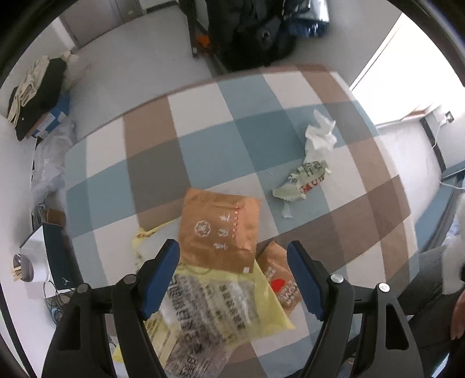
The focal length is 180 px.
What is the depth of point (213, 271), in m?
0.130
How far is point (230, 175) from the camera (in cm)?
17.1
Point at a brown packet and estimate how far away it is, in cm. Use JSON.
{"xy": [218, 230], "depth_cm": 13.4}
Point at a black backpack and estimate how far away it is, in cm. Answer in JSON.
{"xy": [249, 46], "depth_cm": 26.1}
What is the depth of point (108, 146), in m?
0.172
